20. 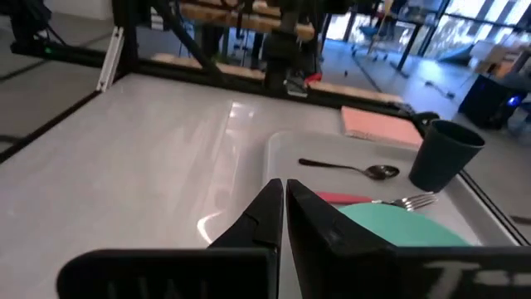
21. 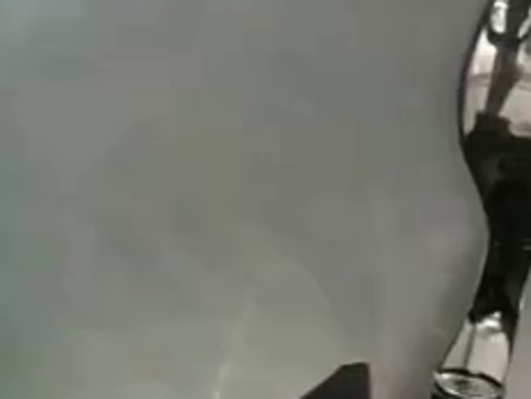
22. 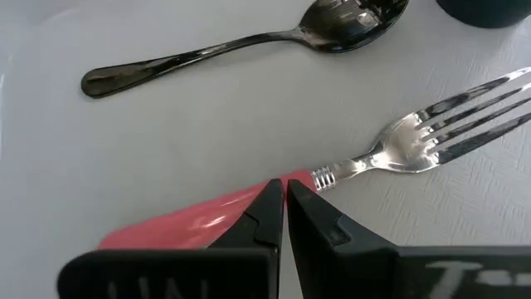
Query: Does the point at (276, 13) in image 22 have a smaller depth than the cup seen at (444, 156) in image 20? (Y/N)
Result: Y.
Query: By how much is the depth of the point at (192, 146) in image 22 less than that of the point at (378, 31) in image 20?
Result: 393.5 centimetres.
